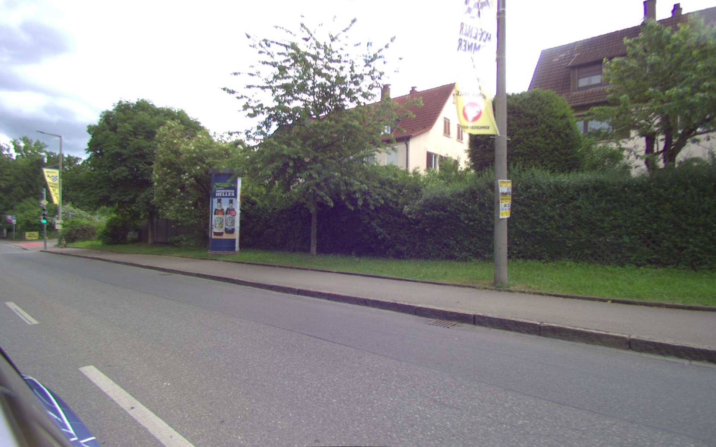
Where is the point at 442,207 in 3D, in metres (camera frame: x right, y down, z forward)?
(3.07, -0.49, 12.76)

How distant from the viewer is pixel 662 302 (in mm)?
6527

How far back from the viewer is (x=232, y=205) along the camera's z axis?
1743 centimetres

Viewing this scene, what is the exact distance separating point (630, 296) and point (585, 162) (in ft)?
23.5

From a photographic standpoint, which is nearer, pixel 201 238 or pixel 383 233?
pixel 383 233

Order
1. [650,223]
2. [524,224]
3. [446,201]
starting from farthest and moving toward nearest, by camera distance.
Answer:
1. [446,201]
2. [524,224]
3. [650,223]

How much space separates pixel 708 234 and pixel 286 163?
11.7 meters

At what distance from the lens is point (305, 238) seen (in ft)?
58.9

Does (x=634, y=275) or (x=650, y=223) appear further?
(x=650, y=223)

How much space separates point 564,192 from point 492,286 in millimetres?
4186

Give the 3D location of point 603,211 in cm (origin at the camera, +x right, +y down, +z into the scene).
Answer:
(681, -27, 1008)

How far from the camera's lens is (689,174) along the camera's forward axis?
894 centimetres

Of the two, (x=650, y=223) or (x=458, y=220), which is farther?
(x=458, y=220)

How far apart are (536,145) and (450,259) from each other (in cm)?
466

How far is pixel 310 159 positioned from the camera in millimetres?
14792

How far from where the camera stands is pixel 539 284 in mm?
8400

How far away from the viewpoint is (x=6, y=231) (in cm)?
6223

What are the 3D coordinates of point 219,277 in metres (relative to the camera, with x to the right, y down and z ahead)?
(-4.17, 1.68, 11.63)

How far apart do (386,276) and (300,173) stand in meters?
4.76

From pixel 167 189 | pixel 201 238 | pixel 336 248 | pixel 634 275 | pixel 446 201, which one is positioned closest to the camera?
pixel 634 275

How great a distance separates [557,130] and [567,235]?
12.3 feet

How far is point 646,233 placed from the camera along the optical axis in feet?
31.2

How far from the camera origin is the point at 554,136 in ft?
40.1
